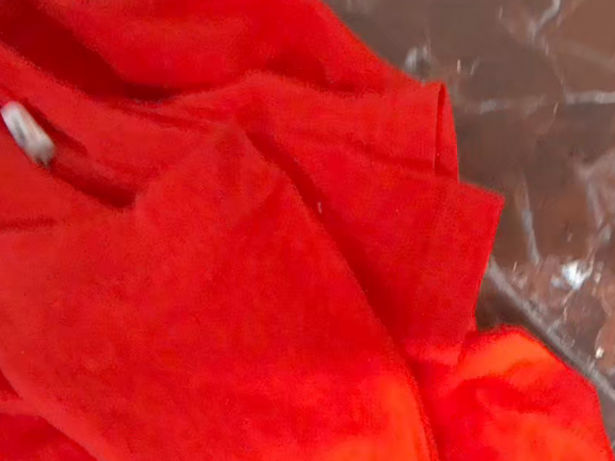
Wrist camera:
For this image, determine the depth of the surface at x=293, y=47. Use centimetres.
24.0 centimetres

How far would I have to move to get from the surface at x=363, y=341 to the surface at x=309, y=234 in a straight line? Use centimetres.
3.7 centimetres

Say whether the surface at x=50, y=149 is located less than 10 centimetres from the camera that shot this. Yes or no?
no

